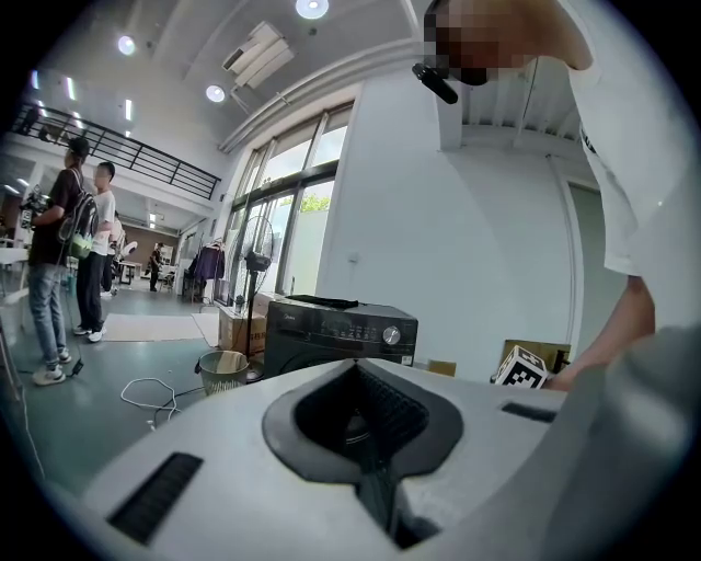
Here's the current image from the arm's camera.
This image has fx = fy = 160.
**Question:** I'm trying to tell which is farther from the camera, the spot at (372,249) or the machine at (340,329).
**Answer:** the spot at (372,249)

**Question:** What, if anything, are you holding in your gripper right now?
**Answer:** Nothing

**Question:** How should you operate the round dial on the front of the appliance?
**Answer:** Grip its rim and turn gently

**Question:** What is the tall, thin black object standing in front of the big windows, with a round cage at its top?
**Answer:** It is a standing electric fan.

